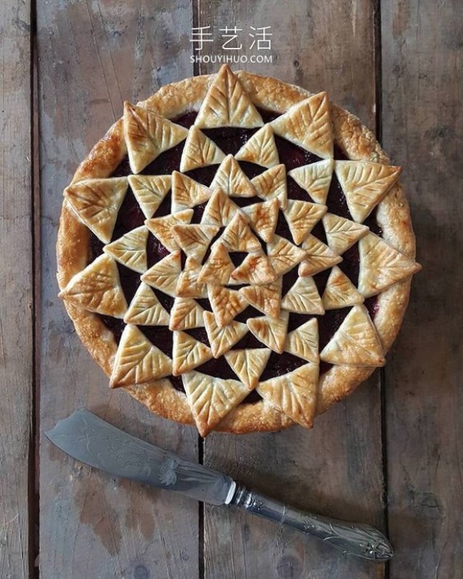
Can you tell how far the knife at x=199, y=483 is from the camera?
(A) 1.209 metres
(B) 0.705 metres
Answer: B
Estimate the distance that separates the golden brown pie crust at x=261, y=99 and the knife at x=199, y=483.
(A) 0.178 metres
(B) 0.462 metres
(C) 0.287 metres
(D) 0.110 metres
Answer: C
From this vantage point, how far off is point x=417, y=299?
(A) 0.376 metres
(B) 0.195 metres
(C) 0.724 metres
Answer: C
Work out how far the triangular pastry piece at x=148, y=135 is from the camera's viewpoint.
(A) 0.330 metres
(B) 0.169 metres
(C) 0.642 metres
(D) 0.087 metres
Answer: C
How far from the camera would you say the golden brown pie crust at x=261, y=99 is?
(A) 0.649 metres
(B) 1.384 metres
(C) 2.952 metres
(D) 6.293 metres
Answer: A
How far are point x=261, y=465 and the pie at x=236, y=254 from each other?
(A) 0.092 metres
(B) 0.187 metres
Answer: B
